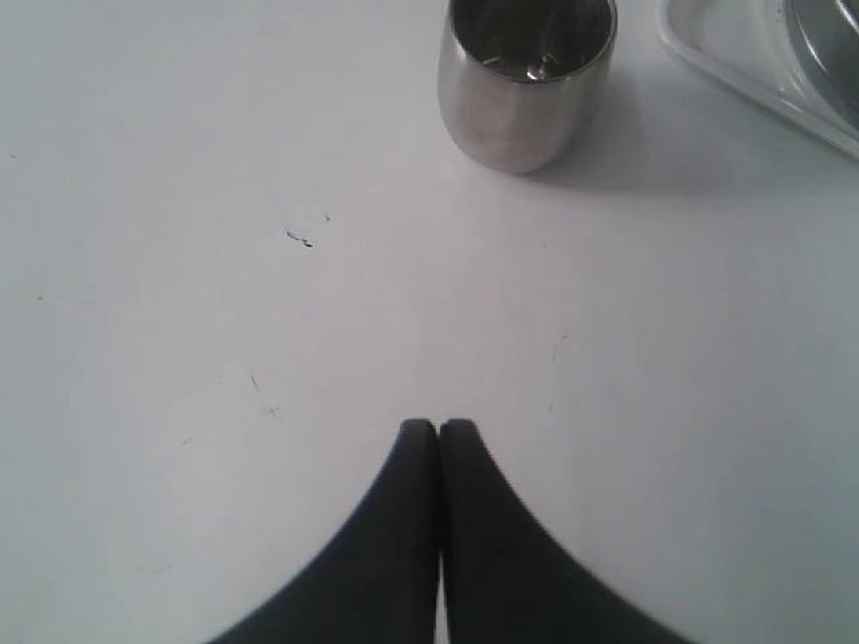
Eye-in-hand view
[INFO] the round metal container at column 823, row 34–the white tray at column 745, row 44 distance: 3.9 centimetres
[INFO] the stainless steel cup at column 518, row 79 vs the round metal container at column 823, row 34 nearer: The stainless steel cup
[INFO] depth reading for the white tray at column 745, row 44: 35.0 centimetres
